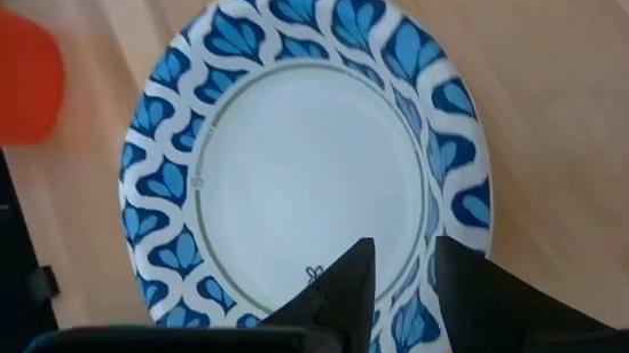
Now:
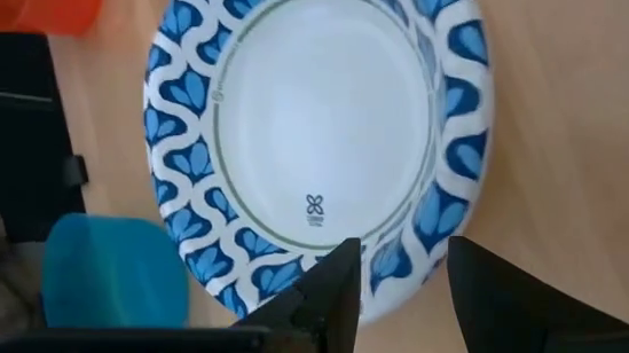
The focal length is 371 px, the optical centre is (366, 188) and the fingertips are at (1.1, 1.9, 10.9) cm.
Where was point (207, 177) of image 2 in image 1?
[197, 267]
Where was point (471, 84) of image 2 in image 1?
[463, 137]
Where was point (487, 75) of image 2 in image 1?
[477, 125]
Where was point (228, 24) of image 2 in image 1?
[201, 111]
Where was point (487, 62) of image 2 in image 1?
[474, 115]
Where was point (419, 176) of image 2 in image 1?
[420, 232]
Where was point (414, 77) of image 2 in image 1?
[398, 137]
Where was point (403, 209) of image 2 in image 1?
[411, 266]
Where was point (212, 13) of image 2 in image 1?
[184, 103]
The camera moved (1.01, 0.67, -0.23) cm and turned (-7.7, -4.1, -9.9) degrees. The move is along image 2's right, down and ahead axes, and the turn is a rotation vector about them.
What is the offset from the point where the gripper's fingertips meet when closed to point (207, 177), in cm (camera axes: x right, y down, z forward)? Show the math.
Match in image 1: (197, 267)
Lens distortion: small
With the camera's turn undone = (197, 267) rotated by (7.7, 4.1, 9.9) degrees = (224, 188)
Shift in x = 224 - 207 = 17 px
Pixels from centre = 224 - 366 = -142 px
Depth = (focal length · move right - pixels from centre · move ahead) / shift = (371 · 1.01 - (-142) · (-0.23)) / 17 = (374.71 - 32.66) / 17 = 342.05 / 17 = 20.1 cm
Right of the camera = (x - centre x) · depth / focal length = (207 - 366) · 20.1 / 371 = -8.6 cm
Down from the camera = (y - centre y) · depth / focal length = (177 - 188) · 20.1 / 371 = -0.6 cm
From the fingertips = (right, down, depth) - fingertips = (-8.6, -0.6, 20.1) - (1.1, 1.9, 10.9) = (-9.7, -2.5, 9.2) cm
If I closed now, would that point be between the fingertips? no
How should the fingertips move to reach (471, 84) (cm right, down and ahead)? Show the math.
Match in image 1: (463, 137)
Lens distortion: small
With the camera's turn undone = (463, 137) rotated by (7.7, 4.1, 9.9) degrees = (507, 104)
Shift in x = 507 - 471 = 36 px
Pixels from centre = 507 - 366 = 141 px
Depth = (focal length · move right - pixels from centre · move ahead) / shift = (371 · 1.01 - 141 · (-0.23)) / 36 = (374.71 - (-32.43)) / 36 = 407.14 / 36 = 11.3 cm
Right of the camera = (x - centre x) · depth / focal length = (471 - 366) · 11.3 / 371 = 3.2 cm
Down from the camera = (y - centre y) · depth / focal length = (84 - 188) · 11.3 / 371 = -3.2 cm
From the fingertips = (right, down, depth) - fingertips = (3.2, -3.2, 11.3) - (1.1, 1.9, 10.9) = (2.1, -5.1, 0.4) cm
If I closed now, would that point be between the fingertips? no
